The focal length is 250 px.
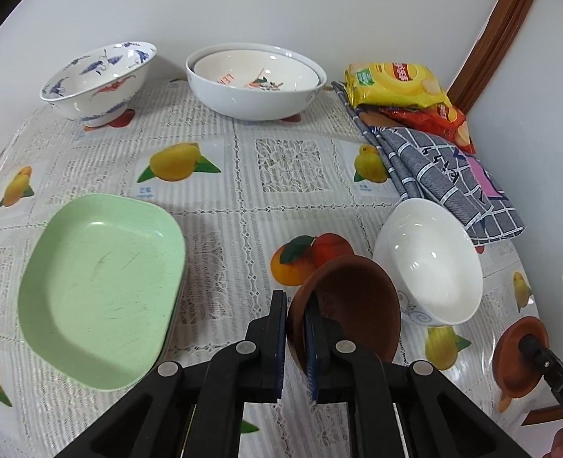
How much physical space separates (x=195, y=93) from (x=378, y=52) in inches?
15.16

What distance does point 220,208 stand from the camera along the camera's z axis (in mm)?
236

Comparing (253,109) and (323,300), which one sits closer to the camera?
(323,300)

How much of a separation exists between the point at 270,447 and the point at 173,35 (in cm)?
54.2

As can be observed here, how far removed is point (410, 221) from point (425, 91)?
27.6 centimetres

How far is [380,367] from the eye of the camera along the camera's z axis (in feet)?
0.211

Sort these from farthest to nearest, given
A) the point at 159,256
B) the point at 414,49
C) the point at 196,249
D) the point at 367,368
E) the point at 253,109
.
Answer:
the point at 414,49
the point at 253,109
the point at 196,249
the point at 159,256
the point at 367,368

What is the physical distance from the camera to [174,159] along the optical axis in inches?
9.78

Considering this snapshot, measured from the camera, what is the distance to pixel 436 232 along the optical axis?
0.737 ft

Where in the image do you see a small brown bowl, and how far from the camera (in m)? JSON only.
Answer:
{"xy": [350, 306], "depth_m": 0.136}

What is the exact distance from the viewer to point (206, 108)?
1.058ft

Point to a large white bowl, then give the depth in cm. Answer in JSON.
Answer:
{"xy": [256, 81], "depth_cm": 36.3}

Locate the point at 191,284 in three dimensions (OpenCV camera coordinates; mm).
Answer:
(-74, 44, 193)

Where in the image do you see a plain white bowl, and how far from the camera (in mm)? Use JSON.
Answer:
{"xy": [430, 265], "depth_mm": 236}

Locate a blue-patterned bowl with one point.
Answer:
[97, 81]

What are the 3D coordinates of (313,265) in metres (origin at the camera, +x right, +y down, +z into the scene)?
(0.029, 0.033, 0.225)

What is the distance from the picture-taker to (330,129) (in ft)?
1.145

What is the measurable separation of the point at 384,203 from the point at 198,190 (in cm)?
21.3

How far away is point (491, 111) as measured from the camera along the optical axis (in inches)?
16.22

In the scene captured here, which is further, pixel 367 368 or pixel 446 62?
pixel 446 62

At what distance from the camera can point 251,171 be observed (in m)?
0.269
